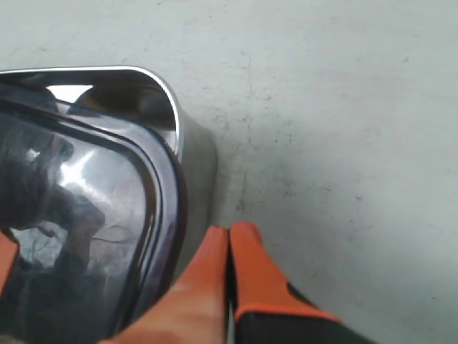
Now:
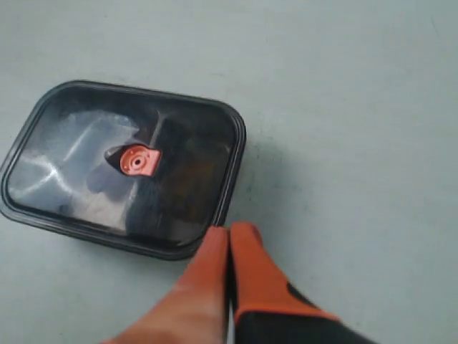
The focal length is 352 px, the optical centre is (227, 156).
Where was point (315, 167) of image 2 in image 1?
[366, 139]
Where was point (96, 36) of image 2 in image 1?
[13, 0]
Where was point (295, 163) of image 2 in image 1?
[324, 138]
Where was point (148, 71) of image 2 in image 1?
[76, 30]
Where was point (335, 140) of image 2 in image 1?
[402, 71]
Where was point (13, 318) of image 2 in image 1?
out of view
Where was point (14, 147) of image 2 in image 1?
out of view
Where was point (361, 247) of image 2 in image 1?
out of view
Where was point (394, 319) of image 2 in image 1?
out of view
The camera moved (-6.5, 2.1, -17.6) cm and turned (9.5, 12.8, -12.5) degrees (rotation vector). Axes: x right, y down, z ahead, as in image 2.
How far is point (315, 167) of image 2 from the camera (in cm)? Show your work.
Match in image 1: (366, 139)
Lens distortion: small
Corrected for the turn = (366, 139) rotated by (-9.5, -12.8, 12.5) degrees = (277, 217)
Shift in y = 217 − 167 = 50 px
Pixels from centre = 217 − 156 = 61 px
Depth = (focal length × move down − pixels from centre × move ahead) / shift = (352 × 2.1 − 61 × (-17.6)) / 50 = (739.2 − (-1073.6)) / 50 = 1812.8 / 50 = 36.3 cm
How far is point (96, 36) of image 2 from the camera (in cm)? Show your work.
Match in image 1: (13, 0)
Lens distortion: small
Corrected for the turn = (13, 0) rotated by (-9.5, -12.8, 12.5) degrees = (-51, -8)
Shift in x = -51 − 96 = -147 px
Pixels from centre = -51 − 227 = -278 px
Depth = (focal length × move right − pixels from centre × move ahead) / shift = (352 × (-6.5) − (-278) × (-17.6)) / (-147) = (-2288 − 4892.8) / (-147) = -7180.8 / (-147) = 48.8 cm
